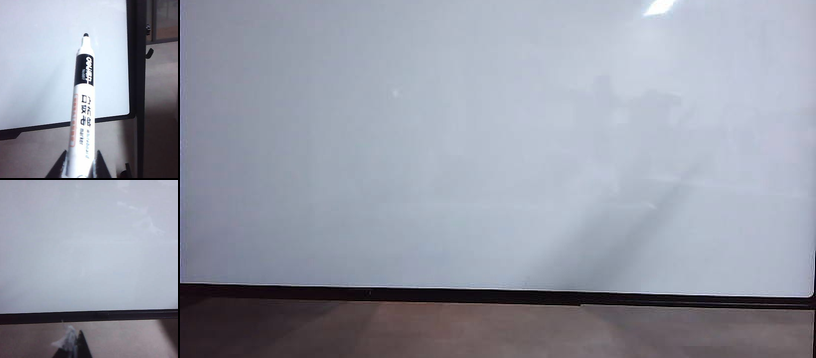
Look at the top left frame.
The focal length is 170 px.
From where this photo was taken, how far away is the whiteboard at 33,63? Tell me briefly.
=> Looks like 39.2 cm.
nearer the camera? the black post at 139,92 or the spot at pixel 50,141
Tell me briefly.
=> Looks like the black post at 139,92.
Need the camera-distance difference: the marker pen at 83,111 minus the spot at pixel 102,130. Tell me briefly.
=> Roughly -131.7 cm.
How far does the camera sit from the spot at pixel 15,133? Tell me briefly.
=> Looks like 48.6 cm.
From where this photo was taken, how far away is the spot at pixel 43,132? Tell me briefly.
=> Somewhere near 151.2 cm.
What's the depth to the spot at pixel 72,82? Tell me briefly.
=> 41.7 cm or so.
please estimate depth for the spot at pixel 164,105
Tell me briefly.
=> The depth is 155.8 cm.
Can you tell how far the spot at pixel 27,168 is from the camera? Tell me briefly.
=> Roughly 122.0 cm.
